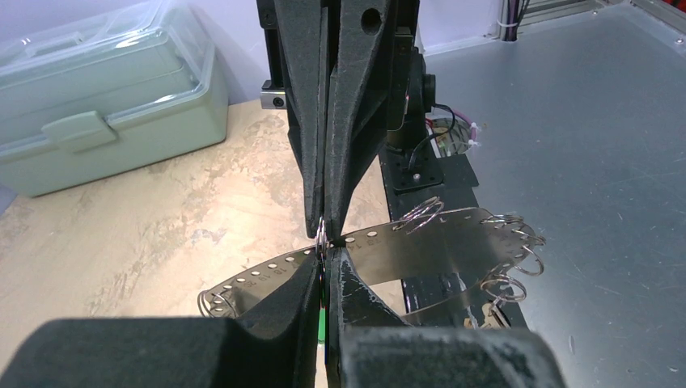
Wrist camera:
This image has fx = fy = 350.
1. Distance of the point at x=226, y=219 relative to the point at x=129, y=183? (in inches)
9.8 inches.
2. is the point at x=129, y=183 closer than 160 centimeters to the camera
Yep.
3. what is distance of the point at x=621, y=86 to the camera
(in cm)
53.3 centimeters.
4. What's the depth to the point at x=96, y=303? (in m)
0.461 meters.
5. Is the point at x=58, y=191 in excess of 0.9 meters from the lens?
Nope.
